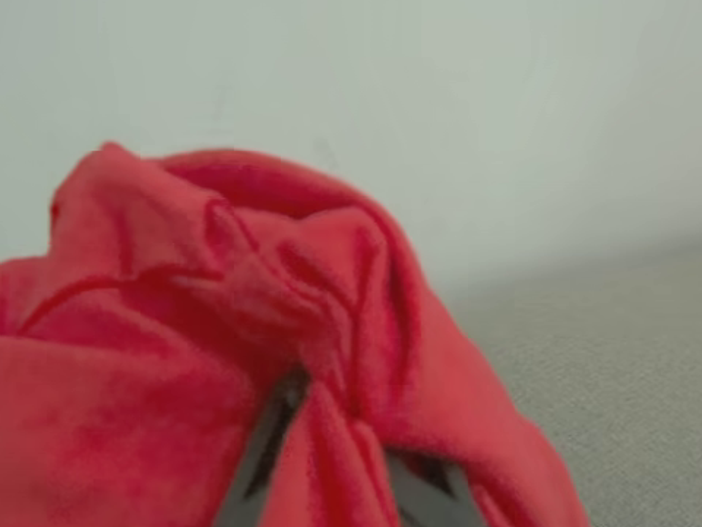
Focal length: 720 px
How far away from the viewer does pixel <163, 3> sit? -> 48.5 cm
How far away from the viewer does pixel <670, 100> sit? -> 90.3 cm
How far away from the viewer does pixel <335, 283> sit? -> 9.6 cm
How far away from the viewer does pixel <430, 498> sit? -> 8.3 cm
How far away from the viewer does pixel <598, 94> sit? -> 81.6 cm
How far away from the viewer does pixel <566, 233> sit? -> 92.7 cm
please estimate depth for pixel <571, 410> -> 53.8 cm
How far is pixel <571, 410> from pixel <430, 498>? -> 48.9 cm
